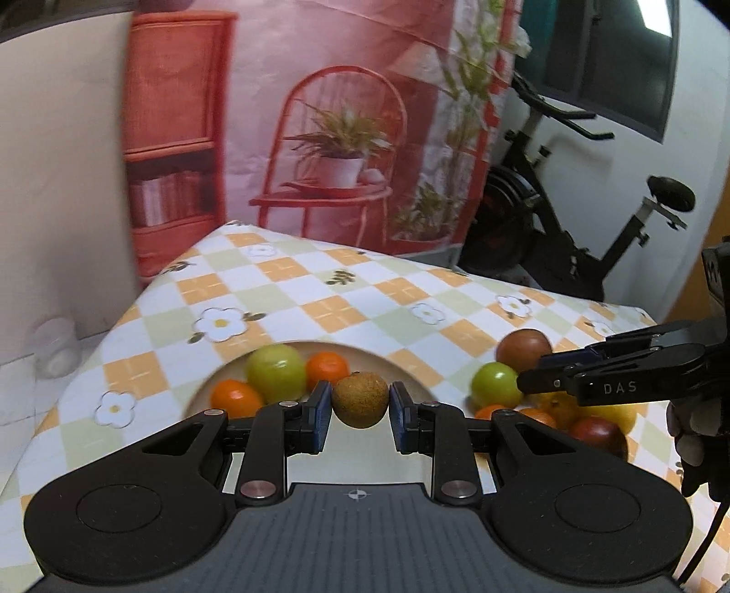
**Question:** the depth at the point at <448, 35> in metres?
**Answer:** about 0.768 meters

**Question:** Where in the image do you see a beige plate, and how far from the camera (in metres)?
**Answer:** <390, 368>, 0.287 meters

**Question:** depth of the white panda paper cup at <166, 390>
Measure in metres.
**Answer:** There isn't a white panda paper cup in this view.

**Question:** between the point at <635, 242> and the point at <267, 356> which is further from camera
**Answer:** the point at <635, 242>

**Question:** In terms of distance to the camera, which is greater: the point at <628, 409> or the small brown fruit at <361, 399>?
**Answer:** the point at <628, 409>

